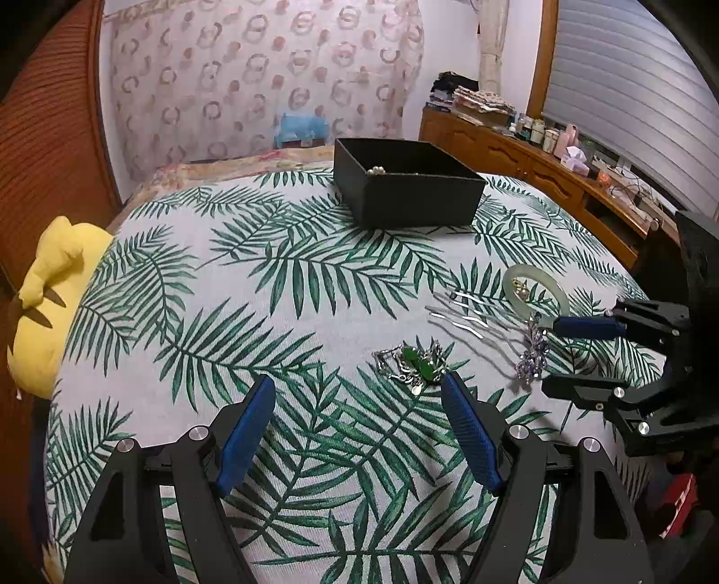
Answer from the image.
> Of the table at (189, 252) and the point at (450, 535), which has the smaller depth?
The point at (450, 535)
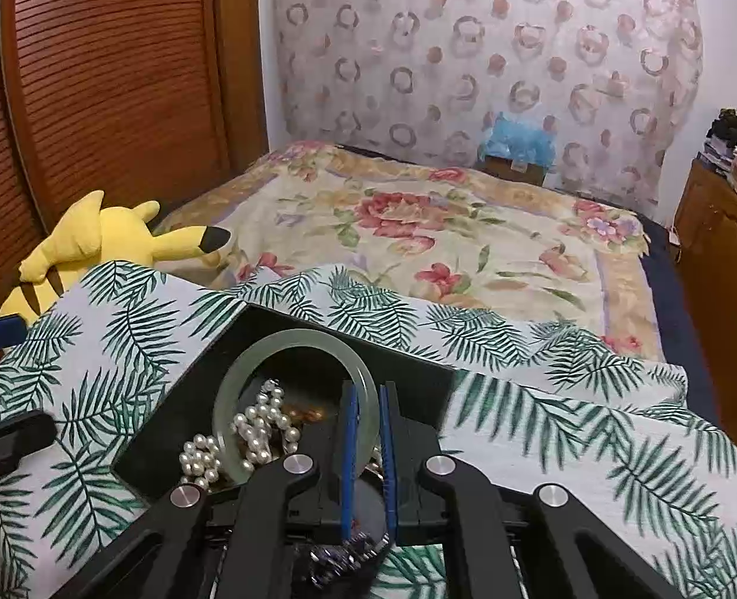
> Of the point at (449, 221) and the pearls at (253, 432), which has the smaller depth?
The pearls at (253, 432)
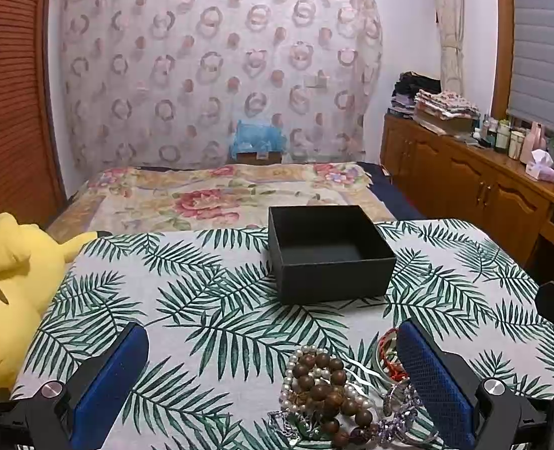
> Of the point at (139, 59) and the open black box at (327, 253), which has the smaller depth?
The open black box at (327, 253)
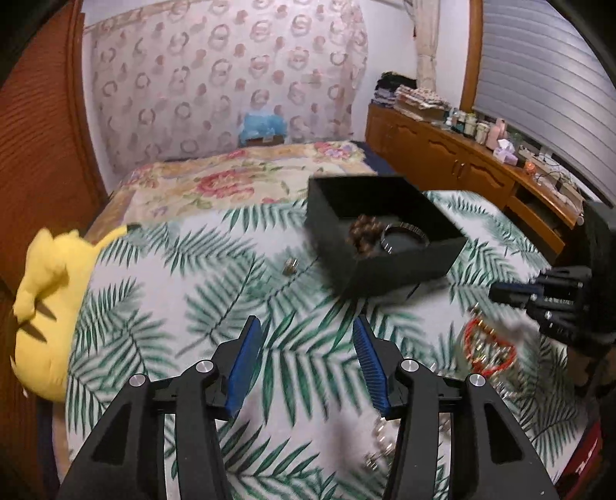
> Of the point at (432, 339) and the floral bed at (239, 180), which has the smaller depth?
The point at (432, 339)
